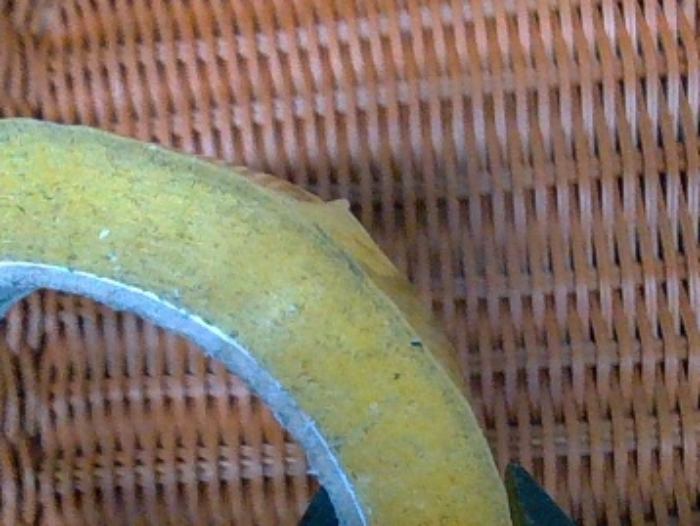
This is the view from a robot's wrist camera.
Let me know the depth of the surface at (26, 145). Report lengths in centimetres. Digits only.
7.9
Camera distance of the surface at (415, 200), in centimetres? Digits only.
19.0
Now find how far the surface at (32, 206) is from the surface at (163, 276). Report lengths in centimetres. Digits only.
1.5
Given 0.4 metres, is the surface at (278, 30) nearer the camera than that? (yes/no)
yes
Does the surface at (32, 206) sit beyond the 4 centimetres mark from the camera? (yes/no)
yes
